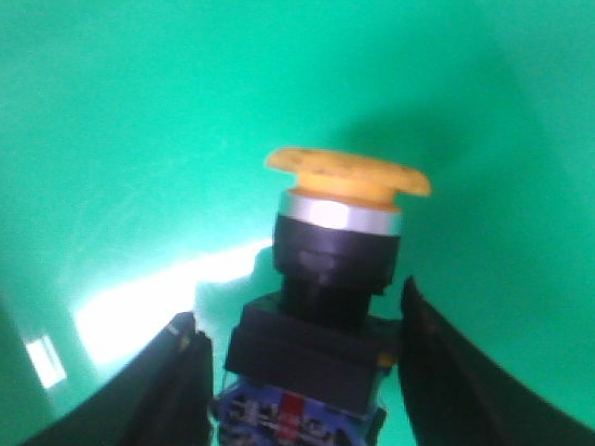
What's the camera depth reading for point x=118, y=305? Tell me briefly.
=> 17.5 centimeters or so.
What's the camera depth reading for point x=393, y=266? Tell me briefly.
=> 10.8 centimeters or so.
What's the camera depth reading for point x=99, y=401? Tell me briefly.
=> 7.9 centimeters or so.
What's the camera depth reading for point x=39, y=171? Tell me briefly.
=> 17.5 centimeters or so.
What's the camera depth reading for point x=475, y=230? Tell me briefly.
=> 16.1 centimeters or so.
What's the camera depth reading for point x=72, y=73? Tell me briefly.
=> 17.1 centimeters or so.
quick q: point x=590, y=220 under 35 centimeters from the cam?
=> yes
